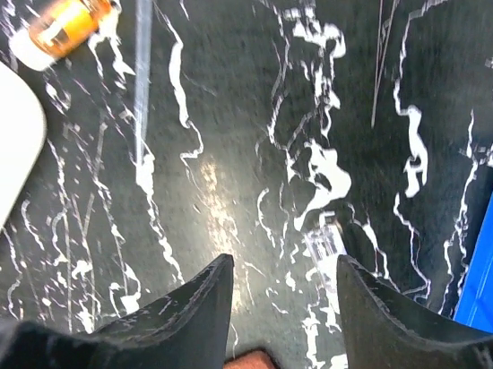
- Estimate the straight-line distance from the gripper tips to the small orange-capped vial at 68,21. Measure in cm. No need to be exact. Reply in plain English.
- Distance from the claw tips to the small orange-capped vial at 68,21 is estimated at 20 centimetres.
- Exercise: find the lateral displacement from the fingertips to the white lid at 22,47. Measure in cm. No need to be exact. Reply in plain English.
- To line the gripper up with the white lid at 22,47, it needs to move 16 centimetres left.
- How far does the hand have to reach forward to get level with the white lid at 22,47 in cm? No need to be exact. Reply in plain English.
- The axial distance from the jaws to the white lid at 22,47 is 13 centimetres.
